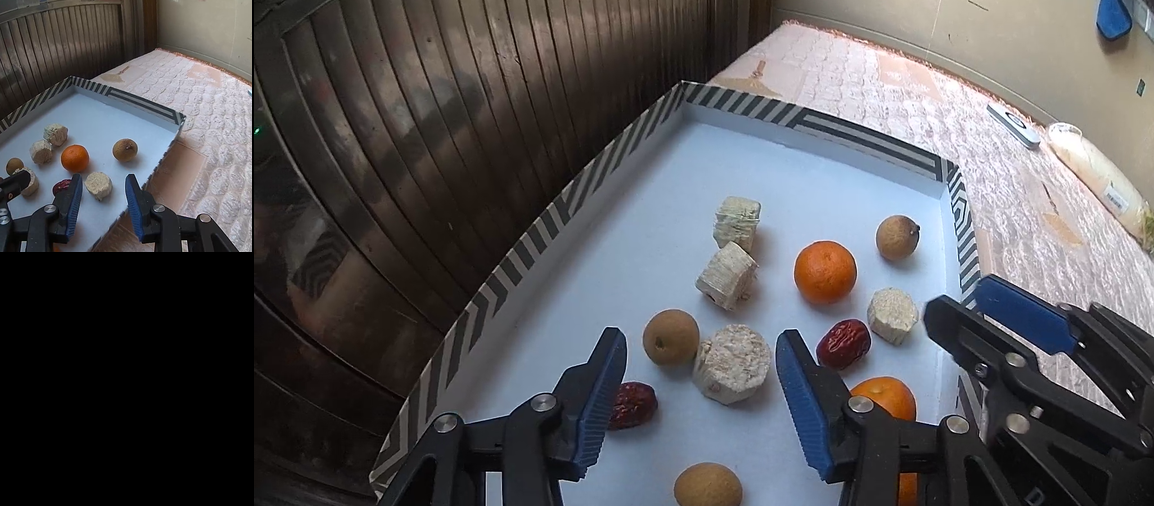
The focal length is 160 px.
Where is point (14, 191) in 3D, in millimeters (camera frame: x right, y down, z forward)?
(-87, 51, 92)

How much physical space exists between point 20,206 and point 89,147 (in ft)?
0.378

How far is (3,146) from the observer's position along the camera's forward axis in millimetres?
190

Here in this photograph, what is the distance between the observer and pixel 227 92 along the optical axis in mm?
329

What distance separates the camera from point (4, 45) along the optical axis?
227mm

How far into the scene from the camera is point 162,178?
0.545 ft

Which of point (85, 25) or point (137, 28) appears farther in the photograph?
point (137, 28)

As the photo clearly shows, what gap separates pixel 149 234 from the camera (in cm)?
6.1

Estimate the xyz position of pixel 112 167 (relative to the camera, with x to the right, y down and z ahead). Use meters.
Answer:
(-0.015, 0.047, 0.175)

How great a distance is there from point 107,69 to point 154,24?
36.0 centimetres

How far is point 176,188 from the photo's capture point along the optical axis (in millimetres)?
157

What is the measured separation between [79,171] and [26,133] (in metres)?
0.126

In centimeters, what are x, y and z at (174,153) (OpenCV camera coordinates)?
(6.3, 3.4, 19.3)

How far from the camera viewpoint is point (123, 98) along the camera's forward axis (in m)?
0.238

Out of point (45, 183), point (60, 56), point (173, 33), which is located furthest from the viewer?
point (173, 33)

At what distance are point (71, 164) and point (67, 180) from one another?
0.064ft

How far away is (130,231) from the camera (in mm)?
122

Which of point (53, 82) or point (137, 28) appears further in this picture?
point (137, 28)

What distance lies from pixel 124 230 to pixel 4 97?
14.11 inches

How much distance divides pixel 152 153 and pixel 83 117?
0.121 metres

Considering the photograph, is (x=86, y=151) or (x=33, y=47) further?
(x=33, y=47)

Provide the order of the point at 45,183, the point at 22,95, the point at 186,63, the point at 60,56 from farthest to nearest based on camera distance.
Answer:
the point at 186,63 → the point at 60,56 → the point at 22,95 → the point at 45,183

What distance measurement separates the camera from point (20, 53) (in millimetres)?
269
